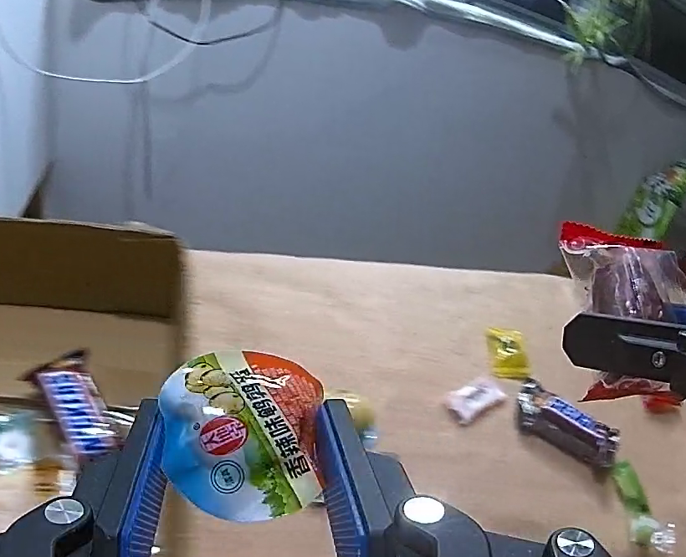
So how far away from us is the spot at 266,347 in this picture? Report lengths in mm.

Around 312 mm

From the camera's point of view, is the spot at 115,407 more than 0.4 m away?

No

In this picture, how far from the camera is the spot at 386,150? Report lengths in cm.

Around 78.7 cm

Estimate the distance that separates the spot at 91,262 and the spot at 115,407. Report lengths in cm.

Around 8.9 cm

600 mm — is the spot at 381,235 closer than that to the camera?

No

